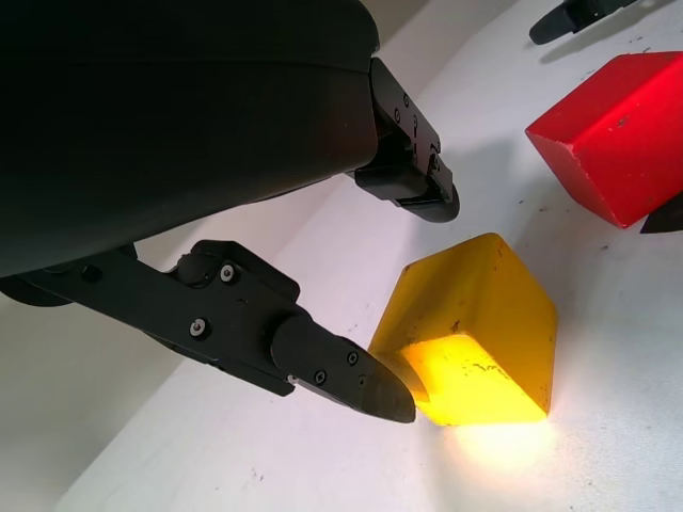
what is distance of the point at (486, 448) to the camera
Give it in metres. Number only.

0.157

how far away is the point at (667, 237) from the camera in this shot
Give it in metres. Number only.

0.164

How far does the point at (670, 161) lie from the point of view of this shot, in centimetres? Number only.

16.2

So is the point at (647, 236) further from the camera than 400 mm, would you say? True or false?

false

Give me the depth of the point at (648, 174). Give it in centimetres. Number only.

16.4

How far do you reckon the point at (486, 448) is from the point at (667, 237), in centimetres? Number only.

11.0

